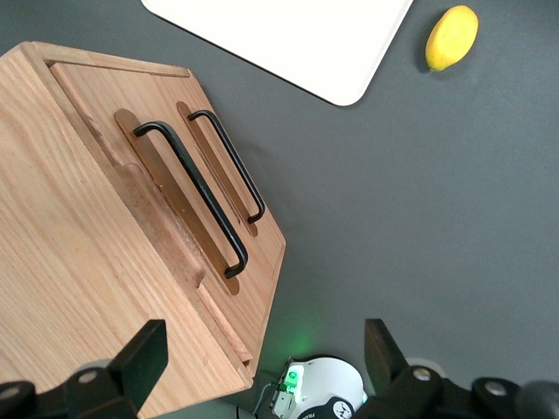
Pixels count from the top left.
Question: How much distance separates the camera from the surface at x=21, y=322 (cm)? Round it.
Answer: 32 cm

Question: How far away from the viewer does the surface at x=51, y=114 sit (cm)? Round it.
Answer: 24 cm

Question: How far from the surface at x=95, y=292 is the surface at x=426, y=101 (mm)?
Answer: 509 mm

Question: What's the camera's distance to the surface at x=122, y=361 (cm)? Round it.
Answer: 11 cm

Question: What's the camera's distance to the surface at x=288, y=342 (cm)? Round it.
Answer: 72 cm

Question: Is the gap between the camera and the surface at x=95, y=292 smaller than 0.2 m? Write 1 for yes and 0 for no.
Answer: 0

